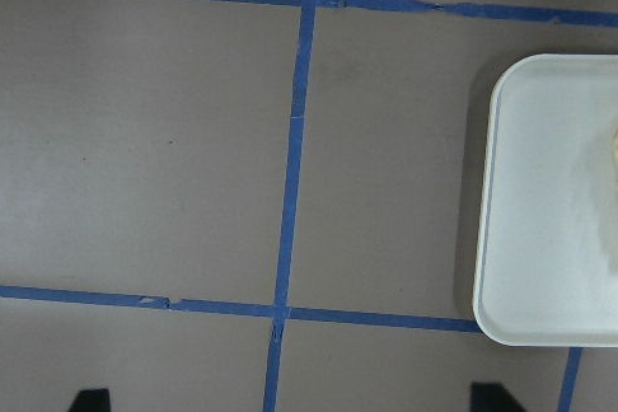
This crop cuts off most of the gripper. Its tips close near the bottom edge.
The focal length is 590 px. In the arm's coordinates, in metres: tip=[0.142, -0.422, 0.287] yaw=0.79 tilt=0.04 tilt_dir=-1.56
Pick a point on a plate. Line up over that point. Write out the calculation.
Plate: at (555, 281)
Going straight down, the gripper lands at: (269, 208)
Error right in the image ≈ 0.220 m
Error up in the image ≈ -0.061 m
Image right, in the arm's axes = (cos(yaw), sin(yaw)) = (cos(0.79), sin(0.79)) = (0.704, 0.710)
Image up, in the arm's axes = (-sin(yaw), cos(yaw)) = (-0.710, 0.704)
Move = error right × image right + error up × image up = 0.220 × (0.704, 0.710) + (-0.061) × (-0.710, 0.704) = (0.198, 0.113) m
Target = tip + move = (0.142, -0.422) + (0.198, 0.113) = (0.340, -0.309) m
Length of the move = √(0.198² + 0.113²) = 0.228 m
Lined up already (within 0.02 m)? 0.228 ≥ 0.02, so no
